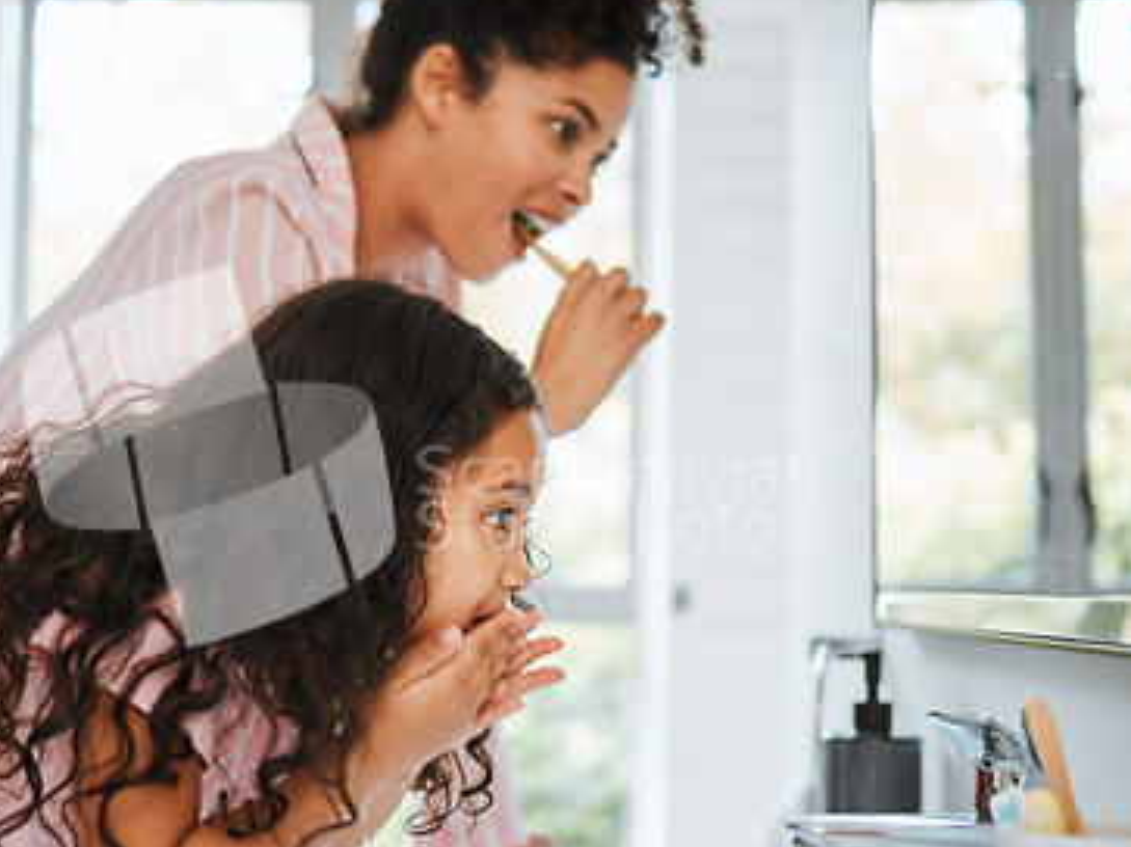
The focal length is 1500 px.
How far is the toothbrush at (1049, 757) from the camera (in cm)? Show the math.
Edges: (1031, 698), (1073, 835)
Physical size across the line of sight ≈ 5.8 cm
Size in pixels = √((1073 - 1031)² + (835 - 698)²) = 143 px
Depth = focal length × physical size / size in pixels = 1500 × 5.8 / 143 = 60.8 cm
